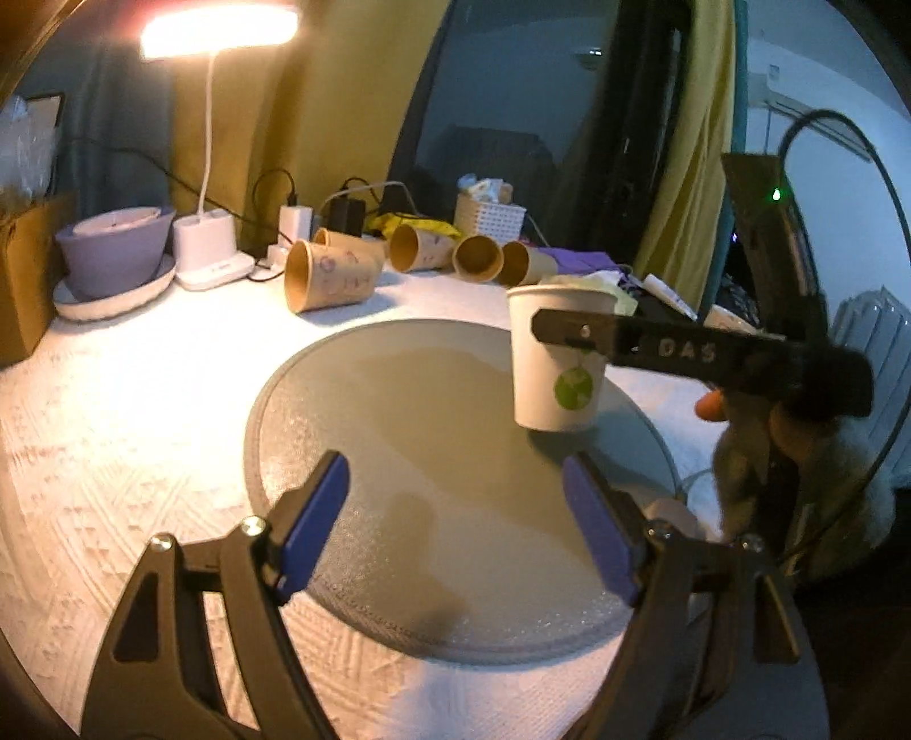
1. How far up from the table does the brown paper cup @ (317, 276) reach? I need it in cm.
6.2
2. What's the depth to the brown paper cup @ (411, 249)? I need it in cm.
48.8
